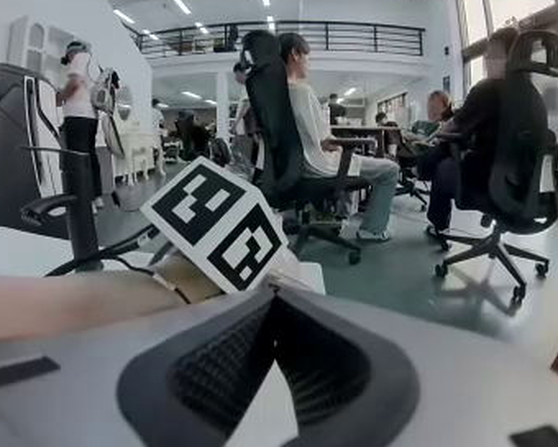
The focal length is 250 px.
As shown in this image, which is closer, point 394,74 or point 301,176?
point 301,176

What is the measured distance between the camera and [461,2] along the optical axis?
3271 mm

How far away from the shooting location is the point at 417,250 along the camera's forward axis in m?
1.444

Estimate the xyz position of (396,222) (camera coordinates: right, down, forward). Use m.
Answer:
(0.944, 0.018, 1.910)

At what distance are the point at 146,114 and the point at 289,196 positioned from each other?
381.2 centimetres

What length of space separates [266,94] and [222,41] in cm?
577.1

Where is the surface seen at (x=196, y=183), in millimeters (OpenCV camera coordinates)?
(-62, -29, 178)

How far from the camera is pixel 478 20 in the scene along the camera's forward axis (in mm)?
3077

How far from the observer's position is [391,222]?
1906 millimetres

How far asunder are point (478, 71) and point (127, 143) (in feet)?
21.642

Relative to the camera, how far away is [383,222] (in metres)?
1.585

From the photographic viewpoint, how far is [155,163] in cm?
407.8

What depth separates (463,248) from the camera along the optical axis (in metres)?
1.368

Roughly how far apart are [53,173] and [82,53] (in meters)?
1.288

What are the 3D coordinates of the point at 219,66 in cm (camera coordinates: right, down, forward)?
(-144.6, -365.7, 495.3)

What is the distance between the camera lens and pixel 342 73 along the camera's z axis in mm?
5276

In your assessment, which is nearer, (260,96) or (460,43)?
(260,96)

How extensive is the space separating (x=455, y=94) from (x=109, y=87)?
6065 millimetres

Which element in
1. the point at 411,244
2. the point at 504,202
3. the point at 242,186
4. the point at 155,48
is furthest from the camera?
the point at 155,48

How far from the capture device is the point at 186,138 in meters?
3.665

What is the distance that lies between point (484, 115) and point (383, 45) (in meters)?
5.691

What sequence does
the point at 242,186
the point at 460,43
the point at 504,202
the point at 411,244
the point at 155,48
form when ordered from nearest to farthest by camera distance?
the point at 242,186 < the point at 504,202 < the point at 411,244 < the point at 460,43 < the point at 155,48

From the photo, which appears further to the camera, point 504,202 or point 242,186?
point 504,202
